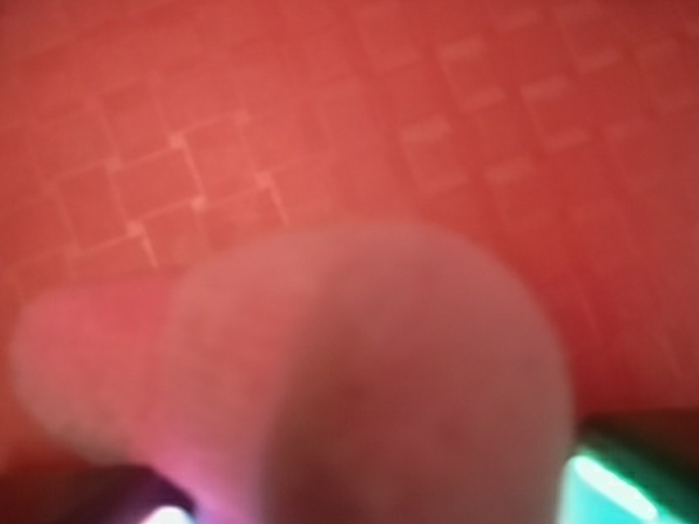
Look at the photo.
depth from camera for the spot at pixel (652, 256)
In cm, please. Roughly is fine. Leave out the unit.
7
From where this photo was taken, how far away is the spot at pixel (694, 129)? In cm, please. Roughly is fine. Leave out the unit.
7
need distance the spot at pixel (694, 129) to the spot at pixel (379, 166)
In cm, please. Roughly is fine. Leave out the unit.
4
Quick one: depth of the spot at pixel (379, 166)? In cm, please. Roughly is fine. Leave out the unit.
7
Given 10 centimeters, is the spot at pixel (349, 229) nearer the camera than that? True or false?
True.
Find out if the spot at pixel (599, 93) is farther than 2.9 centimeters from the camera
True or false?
True.
